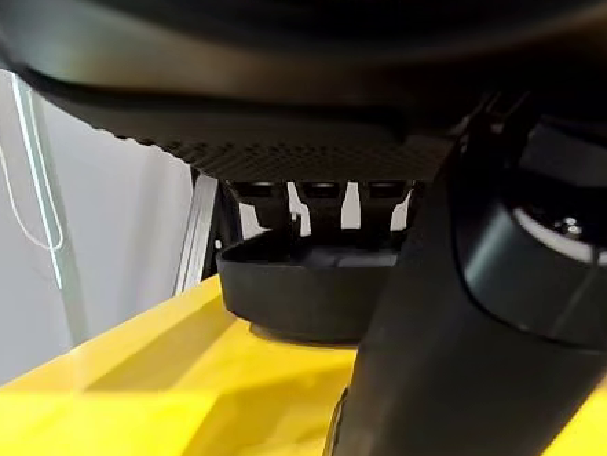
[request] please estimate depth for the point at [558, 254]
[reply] 47 mm
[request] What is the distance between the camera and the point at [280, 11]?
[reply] 50 mm
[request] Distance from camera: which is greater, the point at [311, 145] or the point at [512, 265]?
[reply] The point at [311, 145]
